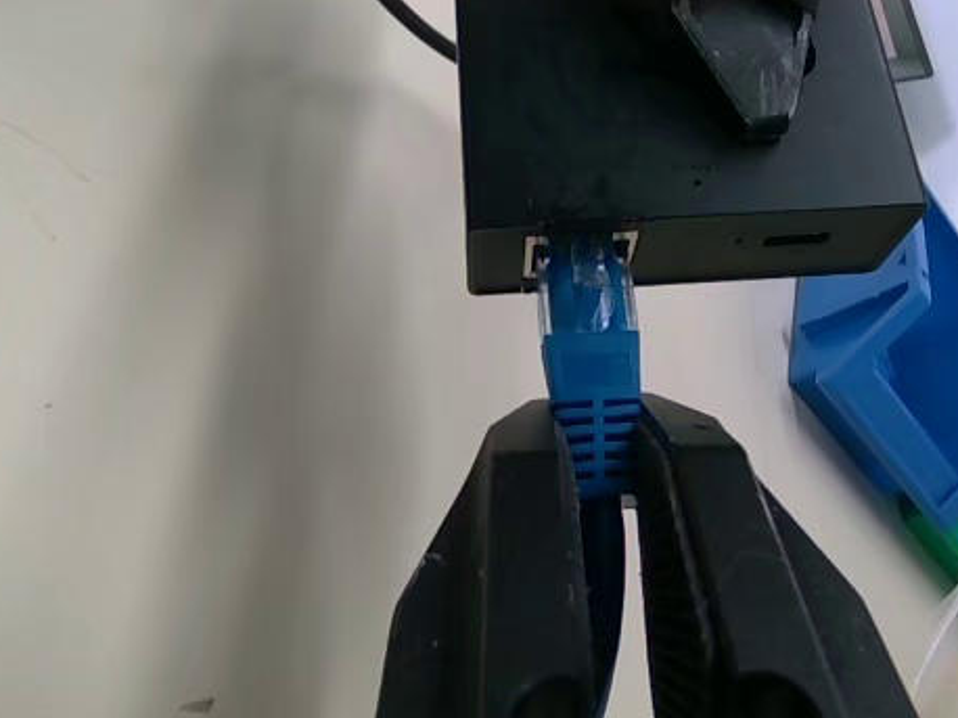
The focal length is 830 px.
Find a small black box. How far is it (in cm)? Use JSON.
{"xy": [597, 130], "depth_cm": 10.4}
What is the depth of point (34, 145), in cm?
17.3
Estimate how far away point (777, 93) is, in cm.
10.2
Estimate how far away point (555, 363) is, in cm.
9.8
